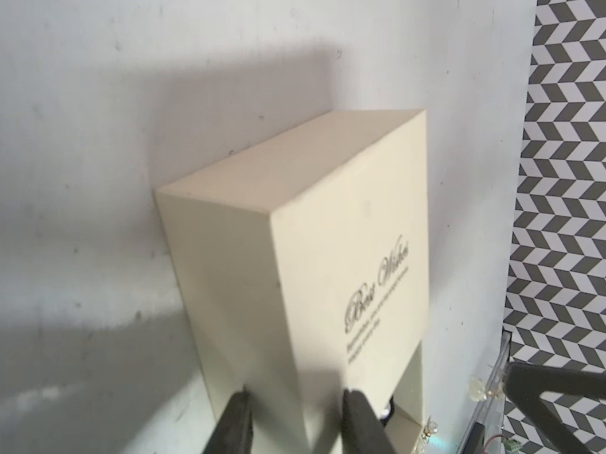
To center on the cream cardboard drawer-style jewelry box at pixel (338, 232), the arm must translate right.
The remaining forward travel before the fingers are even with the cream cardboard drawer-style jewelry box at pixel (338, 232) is 13mm.
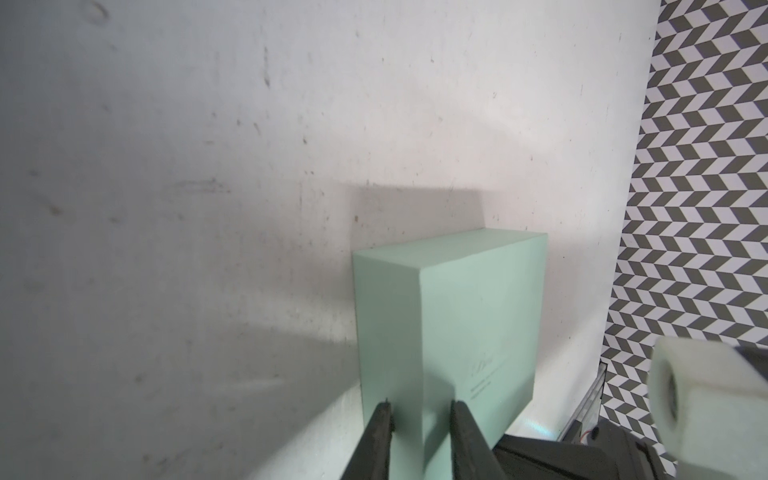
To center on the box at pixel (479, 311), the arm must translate right.
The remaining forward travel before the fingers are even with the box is 20mm.
